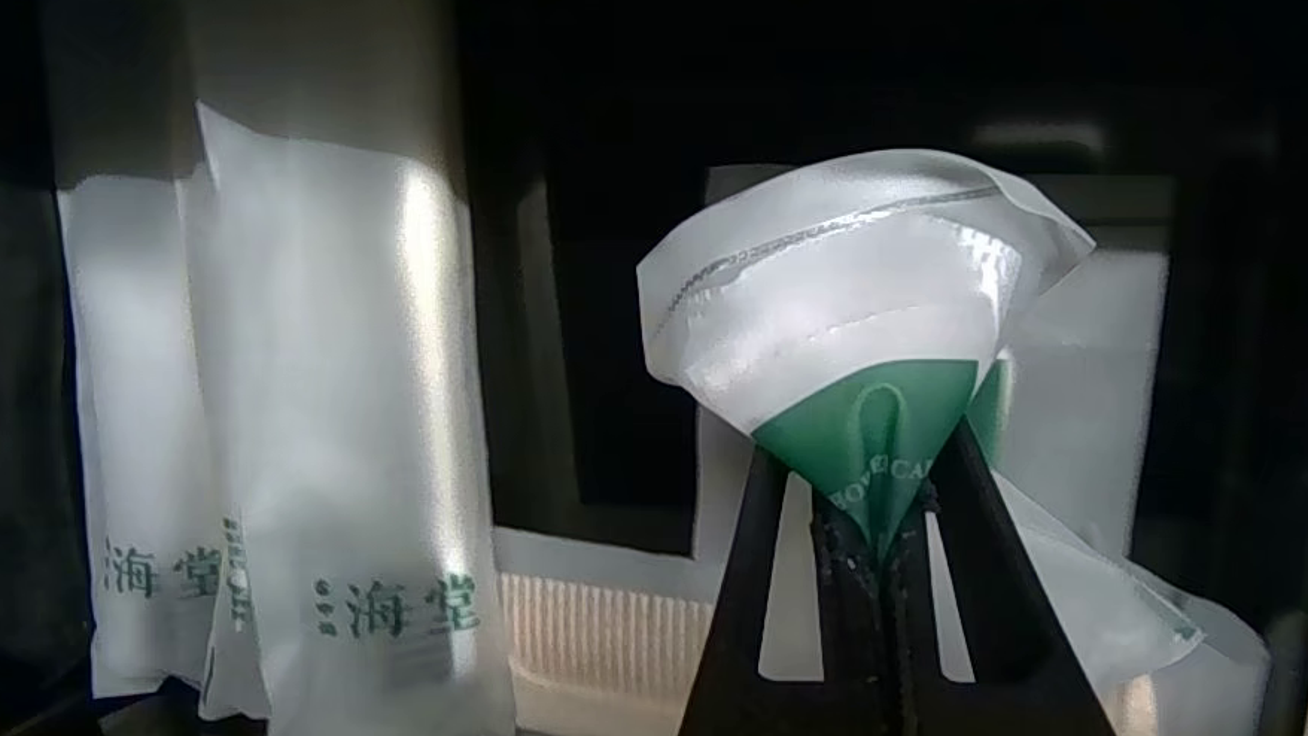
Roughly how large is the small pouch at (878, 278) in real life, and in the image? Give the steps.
Real size ≈ 4.3 cm
Opposite edges: (751, 437), (973, 161)
Size in pixels = √((973 - 751)² + (437 - 161)²) = 354 px
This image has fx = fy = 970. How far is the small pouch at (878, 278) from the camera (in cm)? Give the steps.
Depth = focal length × real size / size in pixels = 970 × 4.3 / 354 = 11.8 cm
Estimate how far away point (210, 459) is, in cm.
16.5
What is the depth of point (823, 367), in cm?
11.4
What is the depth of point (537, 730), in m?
0.16
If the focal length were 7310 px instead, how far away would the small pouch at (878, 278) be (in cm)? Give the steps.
Depth = focal length × real size / size in pixels = 7310 × 4.3 / 354 = 88.8 cm
